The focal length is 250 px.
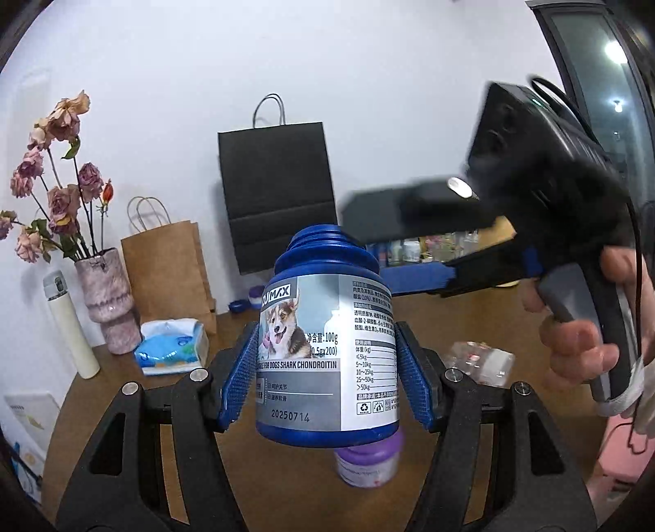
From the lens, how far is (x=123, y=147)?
0.44 metres

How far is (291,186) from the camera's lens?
0.55 metres

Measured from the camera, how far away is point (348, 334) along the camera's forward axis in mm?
88

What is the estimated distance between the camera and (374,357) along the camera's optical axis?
8.7 centimetres

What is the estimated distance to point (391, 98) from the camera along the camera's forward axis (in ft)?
2.59

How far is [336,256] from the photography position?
10.9 cm

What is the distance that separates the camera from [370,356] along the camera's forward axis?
8.7 centimetres

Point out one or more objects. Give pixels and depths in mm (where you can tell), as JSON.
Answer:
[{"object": "blue supplement bottle", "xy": [328, 360], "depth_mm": 82}, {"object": "wooden table", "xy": [95, 402]}, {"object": "cream thermos", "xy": [70, 323]}, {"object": "clear plastic cup", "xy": [483, 362]}, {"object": "purple jar", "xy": [369, 463], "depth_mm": 161}, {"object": "tissue box", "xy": [172, 346], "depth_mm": 380}]

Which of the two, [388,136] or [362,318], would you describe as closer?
[362,318]

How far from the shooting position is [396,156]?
0.85 meters

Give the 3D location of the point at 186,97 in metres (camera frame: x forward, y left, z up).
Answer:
(0.487, 0.368, 0.431)

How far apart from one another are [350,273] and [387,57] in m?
1.07

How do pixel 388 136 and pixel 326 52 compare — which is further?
pixel 388 136

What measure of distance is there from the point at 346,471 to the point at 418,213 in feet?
0.79

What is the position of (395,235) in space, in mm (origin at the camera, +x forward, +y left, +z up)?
(77, -22, 8)

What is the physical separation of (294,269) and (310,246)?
0.046 feet

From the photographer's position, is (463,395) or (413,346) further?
(413,346)

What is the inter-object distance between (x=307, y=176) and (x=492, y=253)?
489mm
